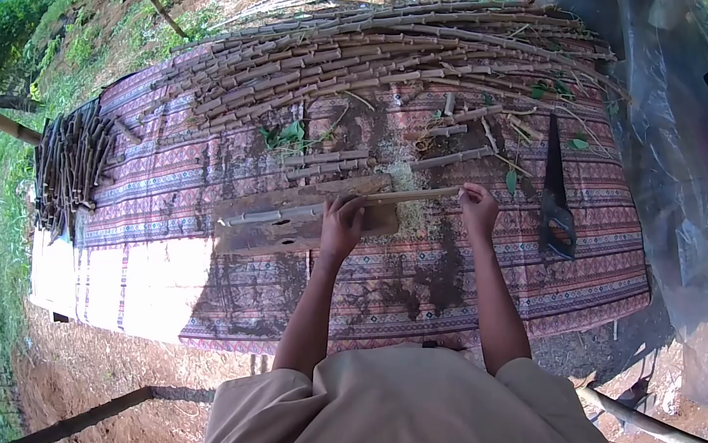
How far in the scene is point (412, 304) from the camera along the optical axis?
0.605 m

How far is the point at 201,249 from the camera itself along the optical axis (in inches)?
26.48

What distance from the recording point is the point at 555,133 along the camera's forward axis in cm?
62.3

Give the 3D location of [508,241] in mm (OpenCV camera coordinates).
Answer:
(339, 44, 606)

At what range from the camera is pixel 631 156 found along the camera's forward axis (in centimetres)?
73.3

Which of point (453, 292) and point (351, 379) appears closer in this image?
point (351, 379)

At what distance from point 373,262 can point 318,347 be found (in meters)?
0.241

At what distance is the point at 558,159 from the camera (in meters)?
0.609

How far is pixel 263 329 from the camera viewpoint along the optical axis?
24.59 inches

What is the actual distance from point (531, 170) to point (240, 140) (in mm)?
711

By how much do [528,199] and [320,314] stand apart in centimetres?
51.8

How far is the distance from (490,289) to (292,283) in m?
0.407

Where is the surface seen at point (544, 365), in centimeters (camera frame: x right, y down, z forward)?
(92.4, 71.5, 114.9)

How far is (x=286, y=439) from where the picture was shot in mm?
210

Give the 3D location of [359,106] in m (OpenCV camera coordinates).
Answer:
(0.008, -0.272, 0.682)

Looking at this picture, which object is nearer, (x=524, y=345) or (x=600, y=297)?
(x=524, y=345)

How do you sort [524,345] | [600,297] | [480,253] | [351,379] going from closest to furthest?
[351,379] → [524,345] → [480,253] → [600,297]

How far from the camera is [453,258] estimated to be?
2.005ft

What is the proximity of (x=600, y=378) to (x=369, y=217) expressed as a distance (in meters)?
1.604

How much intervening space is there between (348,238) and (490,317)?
0.921 feet

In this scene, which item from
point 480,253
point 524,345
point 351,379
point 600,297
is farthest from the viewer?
point 600,297

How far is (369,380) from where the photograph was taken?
327mm

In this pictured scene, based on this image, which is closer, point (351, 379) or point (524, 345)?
point (351, 379)
